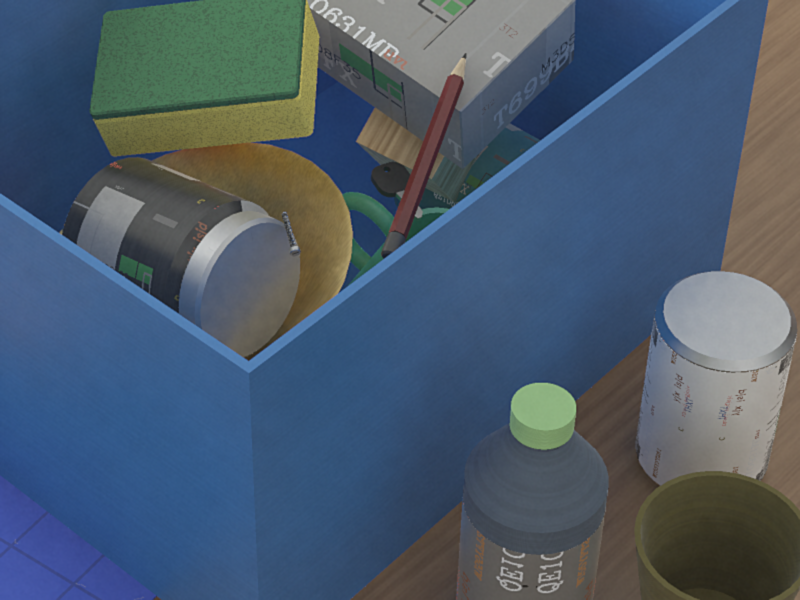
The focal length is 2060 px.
Distance, the can at 714,377 to the sponge at 205,75? Answer in a sentence. -> The distance of the can at 714,377 from the sponge at 205,75 is about 30.5 centimetres.
From where this photo was taken, how far away is the spot at pixel 666,219? Answer in a sentence. -> Looking through the camera, the spot at pixel 666,219 is about 115.0 centimetres away.
Give me the depth of the spot at pixel 388,202. Answer in a sentence. -> The camera is separated from the spot at pixel 388,202 by 129.0 centimetres.
Quick one: depth of the can at 714,377? Answer in a sentence. -> The distance from the camera to the can at 714,377 is 105.3 centimetres.
Camera-to-bottle at 532,505 range? Answer in a sentence. -> The distance between the lens and the bottle at 532,505 is 95.9 centimetres.
Which object has the greater depth, the sponge at 205,75 or the spot at pixel 306,342? Answer in a sentence. -> Seen from the camera, of the sponge at 205,75 and the spot at pixel 306,342 the further one is the sponge at 205,75.
Does the jar at 190,249 lie beyond 66 centimetres of the camera? -> Yes.
Compute the depth of the spot at pixel 59,204 in camera coordinates. Answer in a sentence. -> The range from the camera to the spot at pixel 59,204 is 121.0 centimetres.
